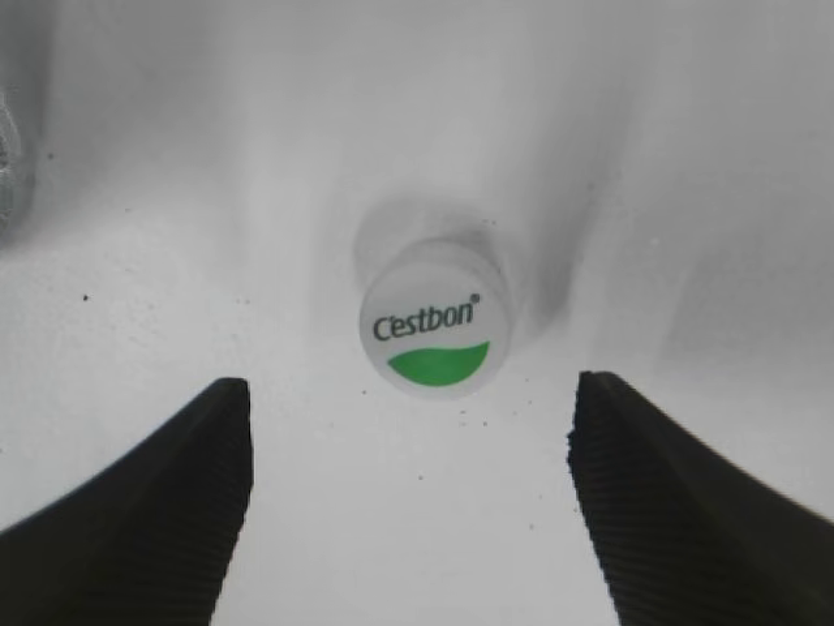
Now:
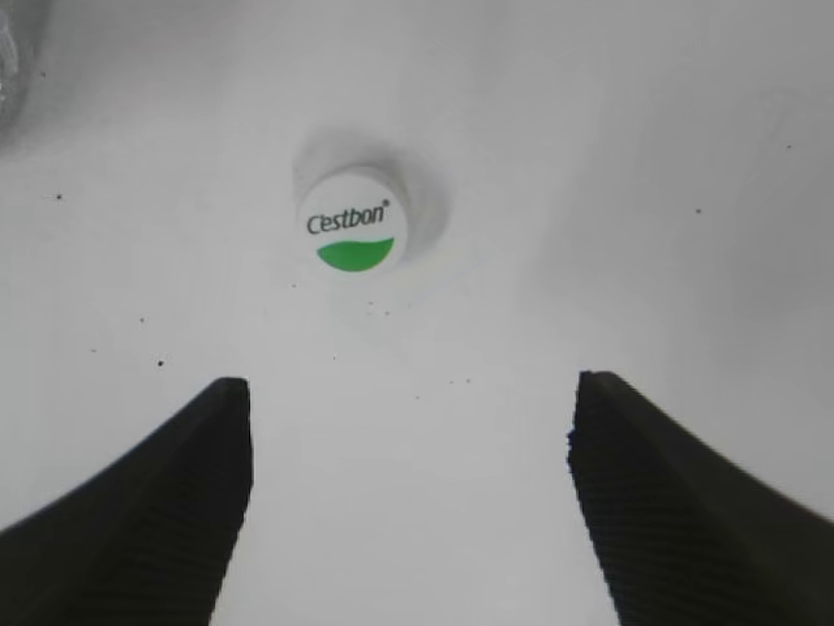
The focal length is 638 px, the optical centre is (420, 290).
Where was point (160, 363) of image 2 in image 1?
hidden
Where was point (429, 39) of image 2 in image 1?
[524, 70]
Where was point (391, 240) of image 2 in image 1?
[486, 345]
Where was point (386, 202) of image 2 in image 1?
[475, 297]
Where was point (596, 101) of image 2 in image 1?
[777, 134]
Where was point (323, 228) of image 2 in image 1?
[395, 333]
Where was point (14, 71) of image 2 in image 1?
[19, 153]
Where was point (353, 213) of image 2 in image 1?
[433, 312]
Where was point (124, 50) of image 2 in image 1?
[137, 119]
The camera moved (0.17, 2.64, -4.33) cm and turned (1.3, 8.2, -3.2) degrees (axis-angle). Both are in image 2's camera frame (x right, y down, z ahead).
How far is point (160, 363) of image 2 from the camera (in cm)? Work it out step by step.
In image 1: hidden, so can't triangulate
Depth ≈ 19.7 cm
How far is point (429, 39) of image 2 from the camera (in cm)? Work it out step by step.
In image 1: (524, 70)
Lens distortion: small
With the camera's turn undone = (524, 70) rotated by (-1.3, -8.2, 3.2) degrees = (443, 93)
Parallax in y = 93 − 39 = 54 px
Pixels from centre = 93 − 290 = -197 px
Depth = (focal length × move down − pixels from centre × move ahead) / parallax = (638 × 2.64 − (-197) × (-4.33)) / 54 = (1684.32 − 853.01) / 54 = 831.31 / 54 = 15.4 cm
